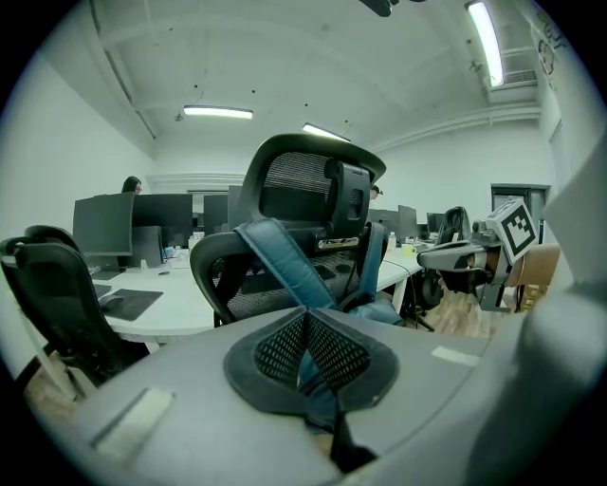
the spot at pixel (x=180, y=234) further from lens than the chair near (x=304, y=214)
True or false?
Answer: True
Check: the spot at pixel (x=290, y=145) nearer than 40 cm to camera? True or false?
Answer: True
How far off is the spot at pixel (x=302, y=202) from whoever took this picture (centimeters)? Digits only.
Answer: 26.6
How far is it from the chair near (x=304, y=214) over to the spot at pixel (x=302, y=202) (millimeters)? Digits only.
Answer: 23
